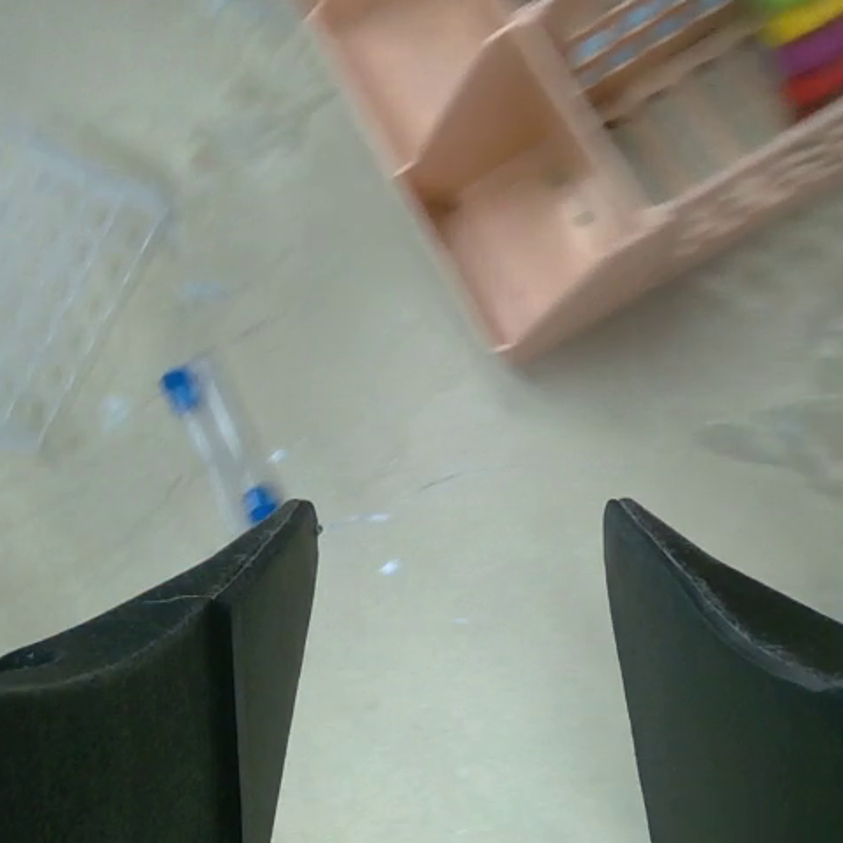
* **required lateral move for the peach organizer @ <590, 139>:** right
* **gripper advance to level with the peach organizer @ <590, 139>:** 13.8 cm
